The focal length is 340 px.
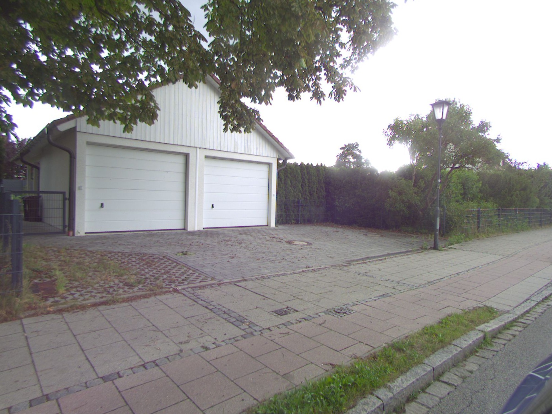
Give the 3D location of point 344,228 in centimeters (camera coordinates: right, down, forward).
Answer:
(269, 84, 1363)

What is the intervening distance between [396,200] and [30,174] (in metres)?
17.8

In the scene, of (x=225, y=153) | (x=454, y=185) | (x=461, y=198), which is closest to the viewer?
(x=225, y=153)

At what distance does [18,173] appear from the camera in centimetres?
2792

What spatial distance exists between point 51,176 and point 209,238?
6.17m

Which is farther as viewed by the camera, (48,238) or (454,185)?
(454,185)

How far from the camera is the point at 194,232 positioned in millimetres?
9935

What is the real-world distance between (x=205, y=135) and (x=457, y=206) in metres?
10.2

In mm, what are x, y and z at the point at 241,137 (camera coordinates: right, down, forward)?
(-1166, -2273, 11540)

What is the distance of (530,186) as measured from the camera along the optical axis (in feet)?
63.0

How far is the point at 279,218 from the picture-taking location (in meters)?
14.6

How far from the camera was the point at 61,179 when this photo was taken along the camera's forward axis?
9.57m

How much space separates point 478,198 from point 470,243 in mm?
6542

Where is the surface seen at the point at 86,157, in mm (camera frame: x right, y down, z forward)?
(-4820, -1213, 8549)

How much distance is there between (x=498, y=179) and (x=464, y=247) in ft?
31.2

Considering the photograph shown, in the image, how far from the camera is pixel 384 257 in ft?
27.6

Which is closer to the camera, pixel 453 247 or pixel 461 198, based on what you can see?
pixel 453 247

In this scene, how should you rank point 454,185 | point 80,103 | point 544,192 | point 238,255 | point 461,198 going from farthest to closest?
1. point 544,192
2. point 461,198
3. point 454,185
4. point 238,255
5. point 80,103

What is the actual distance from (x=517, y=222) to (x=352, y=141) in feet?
133

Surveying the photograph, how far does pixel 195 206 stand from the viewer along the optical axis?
10.5m

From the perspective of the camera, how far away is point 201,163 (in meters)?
10.6

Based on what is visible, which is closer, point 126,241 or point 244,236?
point 126,241

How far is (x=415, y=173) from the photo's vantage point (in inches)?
583
